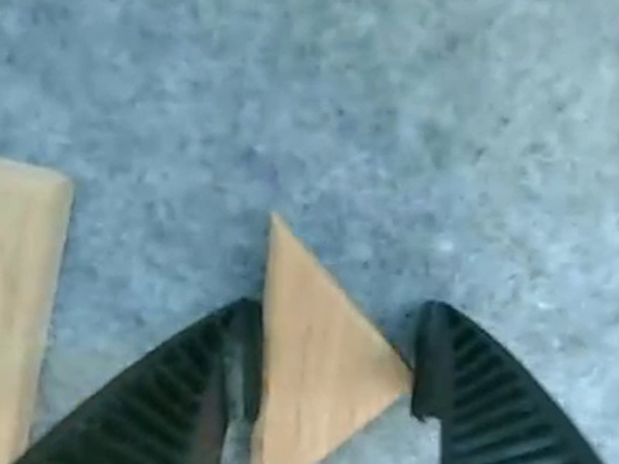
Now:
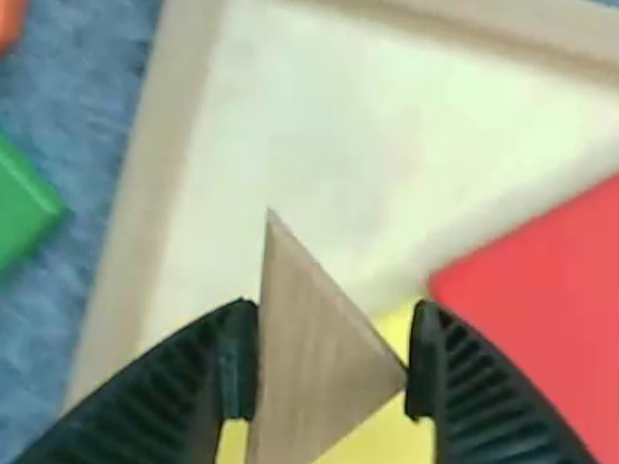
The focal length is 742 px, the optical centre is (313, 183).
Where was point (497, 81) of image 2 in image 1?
out of view
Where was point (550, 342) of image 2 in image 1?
out of view
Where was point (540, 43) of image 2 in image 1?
out of view
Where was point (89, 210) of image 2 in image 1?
out of view
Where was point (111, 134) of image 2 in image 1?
out of view
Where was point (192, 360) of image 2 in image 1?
on the gripper
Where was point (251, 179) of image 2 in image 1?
out of view
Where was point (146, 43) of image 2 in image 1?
out of view
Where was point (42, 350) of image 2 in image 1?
out of view
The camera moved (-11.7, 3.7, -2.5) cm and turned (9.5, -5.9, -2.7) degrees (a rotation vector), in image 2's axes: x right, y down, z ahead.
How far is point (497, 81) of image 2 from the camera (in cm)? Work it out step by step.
Match in image 1: out of view, so can't triangulate
Depth by eye ≈ 14.3 cm
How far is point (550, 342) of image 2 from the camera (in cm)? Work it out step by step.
Match in image 1: out of view, so can't triangulate
Depth by eye ≈ 13.7 cm
